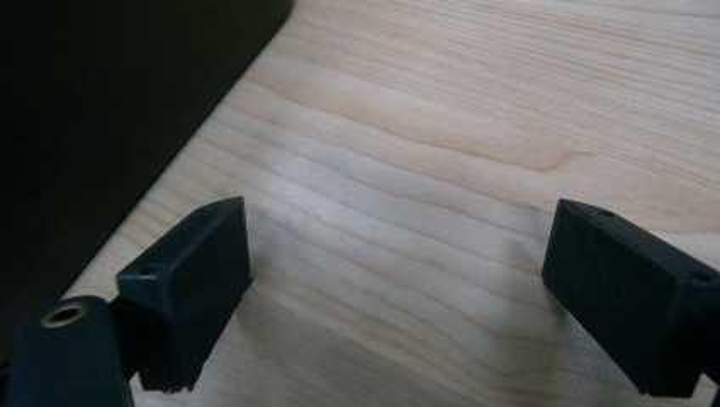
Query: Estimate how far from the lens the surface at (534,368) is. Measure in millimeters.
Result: 91 millimeters
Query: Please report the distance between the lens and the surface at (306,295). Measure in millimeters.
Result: 99 millimeters
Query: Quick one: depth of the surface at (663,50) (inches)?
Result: 5.5 inches
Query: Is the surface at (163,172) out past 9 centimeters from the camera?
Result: Yes
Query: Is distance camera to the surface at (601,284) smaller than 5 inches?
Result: Yes
